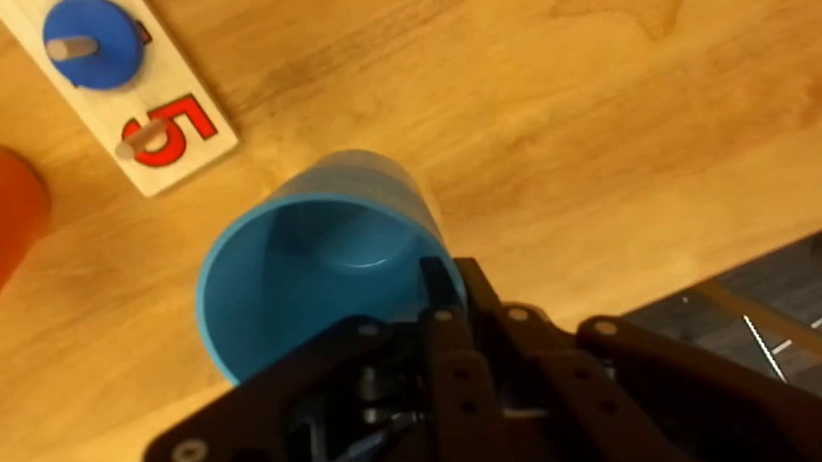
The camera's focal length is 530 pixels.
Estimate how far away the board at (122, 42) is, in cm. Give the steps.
True span ≈ 5.5 cm
Endpoints: (60, 92), (156, 15)
Apparent span = √((156 - 60)² + (92 - 15)²) = 123 px
Depth = focal length · true span / apparent span = 530 · 5.5 / 123 = 23.7 cm
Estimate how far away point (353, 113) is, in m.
0.27
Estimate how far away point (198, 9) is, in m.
0.24
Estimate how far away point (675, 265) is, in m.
0.32
